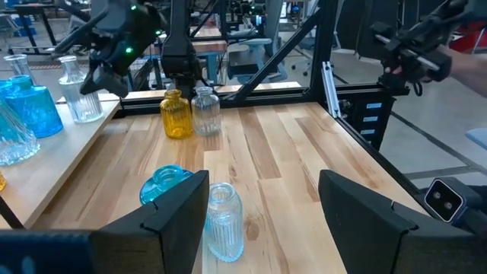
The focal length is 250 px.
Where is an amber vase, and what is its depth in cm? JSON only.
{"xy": [175, 105], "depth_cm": 51.3}
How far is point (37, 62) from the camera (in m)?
4.326
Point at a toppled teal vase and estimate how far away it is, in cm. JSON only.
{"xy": [170, 175], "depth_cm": 28.5}
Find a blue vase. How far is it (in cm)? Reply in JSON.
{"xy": [29, 99], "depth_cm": 43.5}
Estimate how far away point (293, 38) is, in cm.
60.9
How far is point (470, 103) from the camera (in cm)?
265.4
